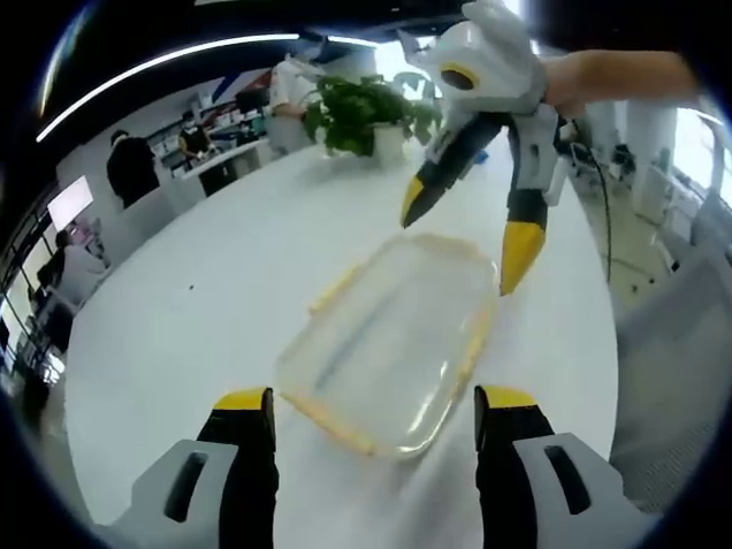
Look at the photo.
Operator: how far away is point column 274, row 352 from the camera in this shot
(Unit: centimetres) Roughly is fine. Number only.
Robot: 23
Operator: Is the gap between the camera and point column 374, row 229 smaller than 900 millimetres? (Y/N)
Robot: Y
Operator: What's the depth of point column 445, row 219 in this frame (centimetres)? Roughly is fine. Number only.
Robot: 37
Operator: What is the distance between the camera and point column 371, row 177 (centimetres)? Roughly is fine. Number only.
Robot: 58
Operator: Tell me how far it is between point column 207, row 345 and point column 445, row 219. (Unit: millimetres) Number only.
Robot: 390
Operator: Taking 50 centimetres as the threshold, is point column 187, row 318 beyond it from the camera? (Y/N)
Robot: N
